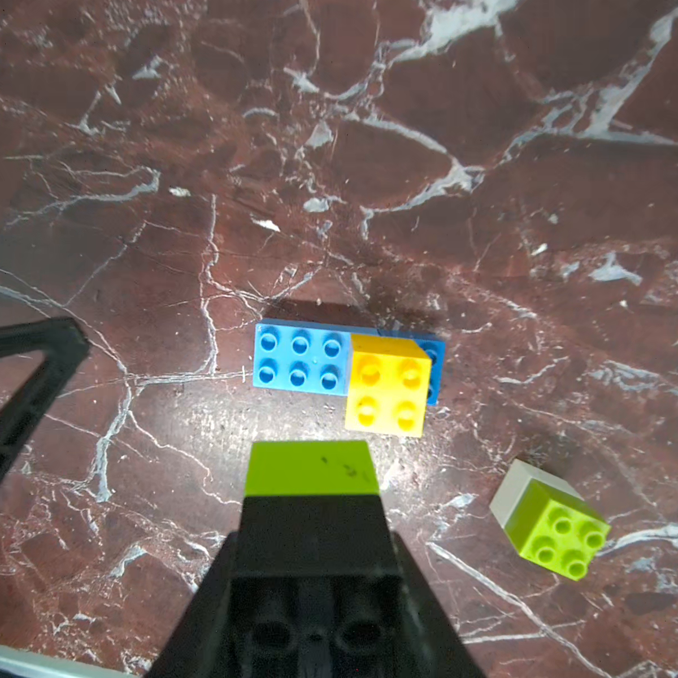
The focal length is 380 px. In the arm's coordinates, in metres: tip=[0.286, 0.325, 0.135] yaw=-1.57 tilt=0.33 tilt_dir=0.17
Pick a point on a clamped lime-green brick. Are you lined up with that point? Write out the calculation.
Clamped lime-green brick: pixel (312, 469)
Spot straight below the gripper: (314, 550)
Offset right in the image ≈ 0.000 m
Offset up in the image ≈ 0.019 m
Image right, in the arm's axes = (cos(yaw), sin(yaw)) = (cos(-1.57), sin(-1.57)) = (0.001, -1.000)
Image up, in the arm's axes = (-sin(yaw), cos(yaw)) = (1.000, 0.001)
Move = offset right × image right + offset up × image up = 0.000 × (0.001, -1.000) + 0.019 × (1.000, 0.001) = (0.019, 0.000) m
New position = tip + move = (0.286, 0.325) + (0.019, 0.000) = (0.305, 0.325) m
Distance to move = √(0.019² + 0.000²) = 0.019 m
Lined up (within 0.02 m)? 0.019 < 0.02, so yes
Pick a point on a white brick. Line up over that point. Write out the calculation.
White brick: pixel (508, 495)
Spot straight below the gripper: (314, 550)
Offset right in the image ≈ 0.102 m
Offset up in the image ≈ -0.048 m, after correcting for the viewing angle (in raw pixels, the point is above the landing spot)
Image right, in the arm's axes = (cos(yaw), sin(yaw)) = (cos(-1.57), sin(-1.57)) = (0.001, -1.000)
Image up, in the arm's axes = (-sin(yaw), cos(yaw)) = (1.000, 0.001)
Move = offset right × image right + offset up × image up = 0.102 × (0.001, -1.000) + (-0.048) × (1.000, 0.001) = (-0.048, -0.102) m
New position = tip + move = (0.286, 0.325) + (-0.048, -0.102) = (0.238, 0.223) m
Distance to move = √((-0.048)² + (-0.102)²) = 0.113 m
Already lined up (within 0.02 m)? 0.113 ≥ 0.02, so no
